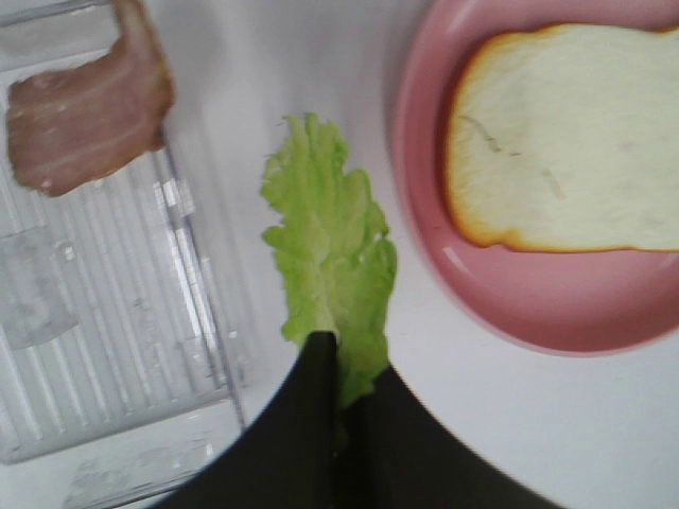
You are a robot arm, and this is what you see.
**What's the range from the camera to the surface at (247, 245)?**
25.5 centimetres

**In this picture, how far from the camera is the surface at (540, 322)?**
26.7 centimetres

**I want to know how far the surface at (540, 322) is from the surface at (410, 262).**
7.2 centimetres

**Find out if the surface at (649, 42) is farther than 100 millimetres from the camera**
yep

